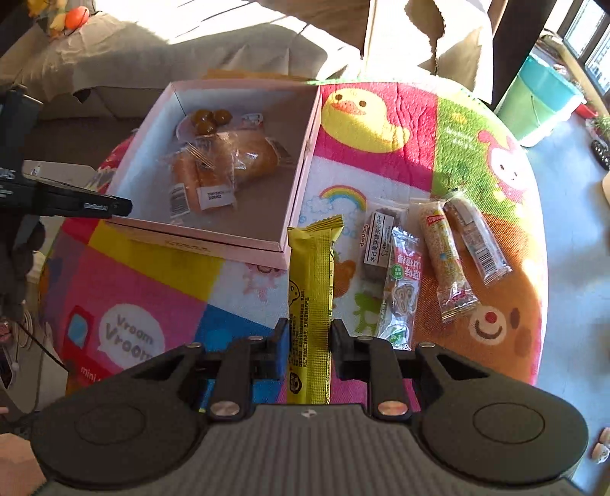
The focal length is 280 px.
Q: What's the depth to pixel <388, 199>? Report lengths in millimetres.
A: 303 millimetres
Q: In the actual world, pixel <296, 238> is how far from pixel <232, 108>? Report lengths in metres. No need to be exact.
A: 0.27 metres
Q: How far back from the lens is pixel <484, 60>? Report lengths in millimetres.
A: 396 millimetres
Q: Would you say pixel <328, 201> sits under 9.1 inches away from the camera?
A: no
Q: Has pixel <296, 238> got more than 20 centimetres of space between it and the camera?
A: no
